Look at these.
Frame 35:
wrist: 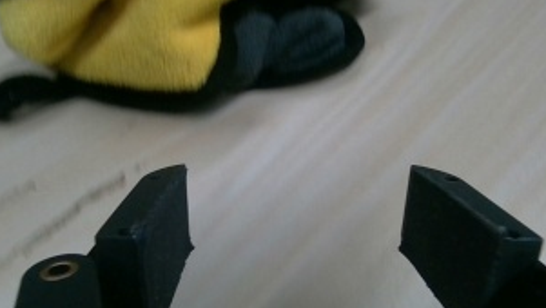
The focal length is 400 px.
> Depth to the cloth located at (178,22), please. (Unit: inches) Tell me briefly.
Looks like 7 in.
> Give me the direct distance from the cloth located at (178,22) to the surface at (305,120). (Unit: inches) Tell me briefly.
My estimate is 3 in.
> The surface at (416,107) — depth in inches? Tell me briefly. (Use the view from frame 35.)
About 7 in.
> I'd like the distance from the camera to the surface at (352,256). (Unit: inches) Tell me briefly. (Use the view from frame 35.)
It's 6 in away.
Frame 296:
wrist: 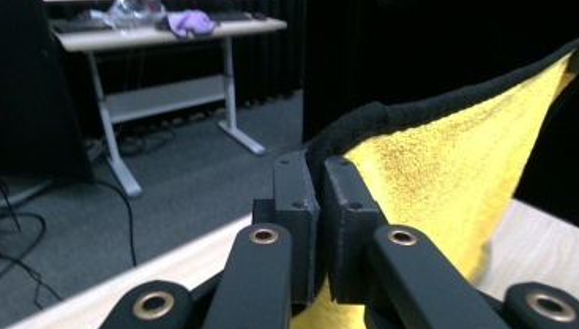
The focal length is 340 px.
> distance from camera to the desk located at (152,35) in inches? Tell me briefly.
54 in from the camera.
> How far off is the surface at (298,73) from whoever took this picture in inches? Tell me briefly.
It's 113 in away.
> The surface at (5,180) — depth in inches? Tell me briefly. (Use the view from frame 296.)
Somewhere near 69 in.
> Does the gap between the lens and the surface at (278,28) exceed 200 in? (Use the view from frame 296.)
no
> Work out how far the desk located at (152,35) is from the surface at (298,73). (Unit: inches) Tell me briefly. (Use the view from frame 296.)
About 64 in.
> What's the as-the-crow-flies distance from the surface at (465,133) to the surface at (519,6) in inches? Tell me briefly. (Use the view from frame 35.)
Estimated: 4 in.
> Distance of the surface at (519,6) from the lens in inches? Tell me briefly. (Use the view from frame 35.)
9 in or so.
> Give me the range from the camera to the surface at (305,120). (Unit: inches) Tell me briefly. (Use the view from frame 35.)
I'd estimate 7 in.
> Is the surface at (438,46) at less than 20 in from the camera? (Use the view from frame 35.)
yes
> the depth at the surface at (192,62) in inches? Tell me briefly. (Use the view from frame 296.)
Roughly 84 in.
